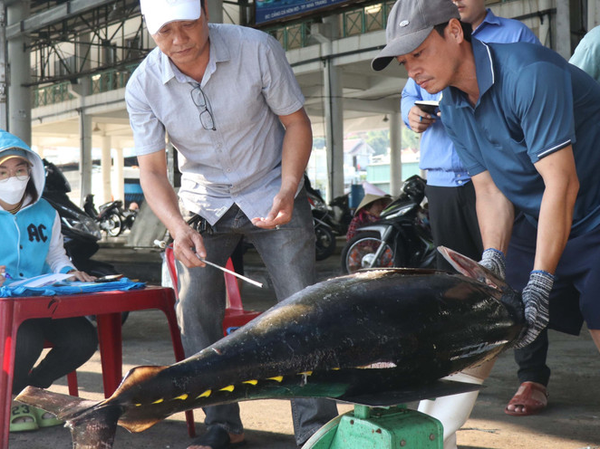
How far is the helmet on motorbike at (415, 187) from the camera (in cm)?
888.3
